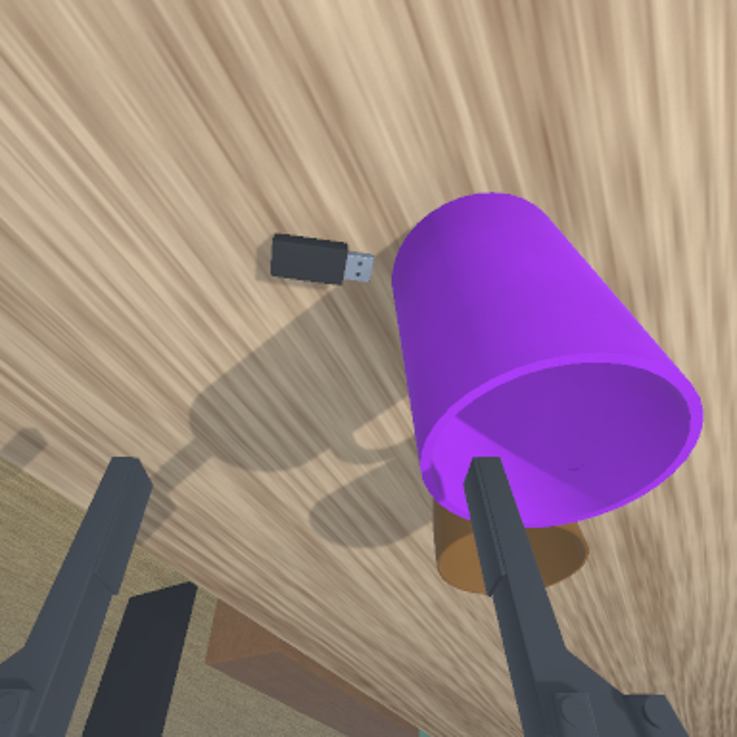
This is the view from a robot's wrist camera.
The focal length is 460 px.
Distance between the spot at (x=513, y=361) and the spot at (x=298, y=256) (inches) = 4.5
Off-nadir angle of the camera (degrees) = 40
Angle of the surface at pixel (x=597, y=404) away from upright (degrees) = 0
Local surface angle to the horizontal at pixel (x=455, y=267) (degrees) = 90
